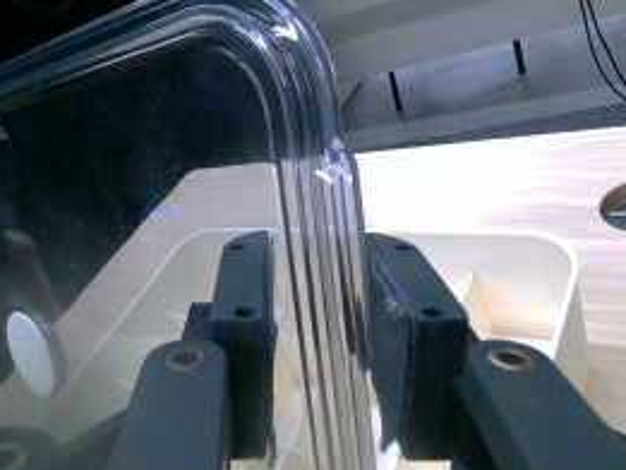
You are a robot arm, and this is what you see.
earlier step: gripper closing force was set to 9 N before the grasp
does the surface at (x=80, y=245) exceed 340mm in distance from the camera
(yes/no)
No
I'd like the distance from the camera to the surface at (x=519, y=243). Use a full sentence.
The z-distance from the camera to the surface at (x=519, y=243) is 266mm.
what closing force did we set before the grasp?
9 N
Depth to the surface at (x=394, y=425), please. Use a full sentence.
The estimated depth of the surface at (x=394, y=425) from the camera is 81mm.
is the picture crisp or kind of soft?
a bit soft and grainy
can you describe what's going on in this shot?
a dark two-jaw gripper is holding the edge of a clear plastic lid or panel, which is tilted up across the left side of the view. behind and below it is a cream-colored container with compartments, sitting on a light wood-look table.
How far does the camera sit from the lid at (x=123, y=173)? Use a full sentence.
The camera sees the lid at (x=123, y=173) at a depth of 178mm.
